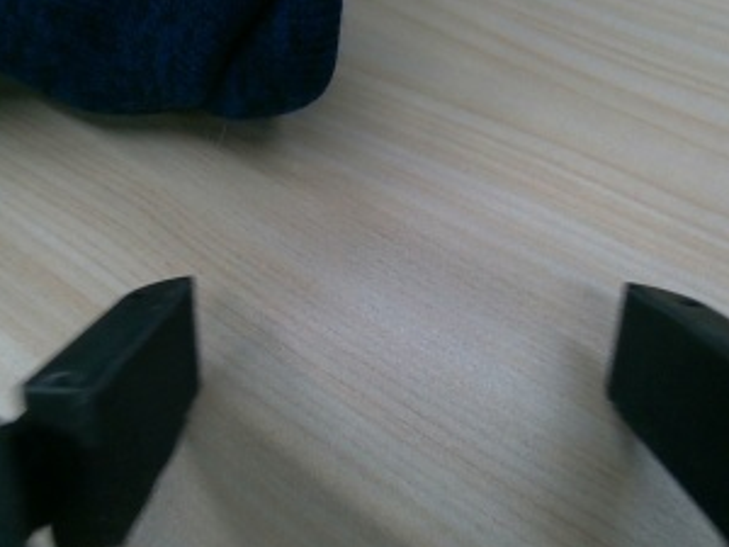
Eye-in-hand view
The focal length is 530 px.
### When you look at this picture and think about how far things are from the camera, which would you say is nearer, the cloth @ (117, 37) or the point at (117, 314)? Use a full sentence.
The nearer to the camera, of the cloth @ (117, 37) and the point at (117, 314), is the point at (117, 314).

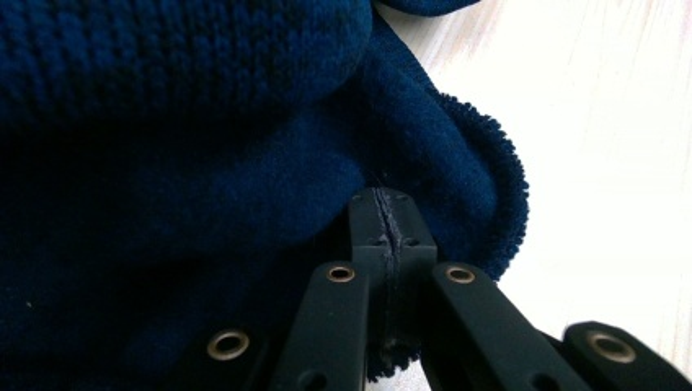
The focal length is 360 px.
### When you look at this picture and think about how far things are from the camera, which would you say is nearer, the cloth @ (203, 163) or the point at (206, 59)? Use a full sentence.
The nearer to the camera, of the cloth @ (203, 163) and the point at (206, 59), is the point at (206, 59).

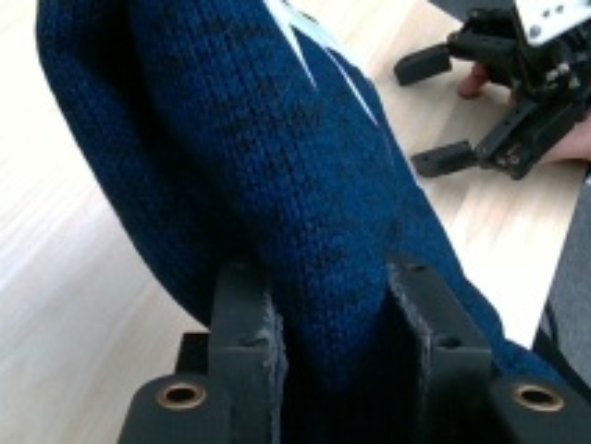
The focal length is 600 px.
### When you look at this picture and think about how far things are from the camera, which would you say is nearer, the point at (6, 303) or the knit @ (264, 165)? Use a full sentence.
The nearer to the camera, of the point at (6, 303) and the knit @ (264, 165), is the knit @ (264, 165).

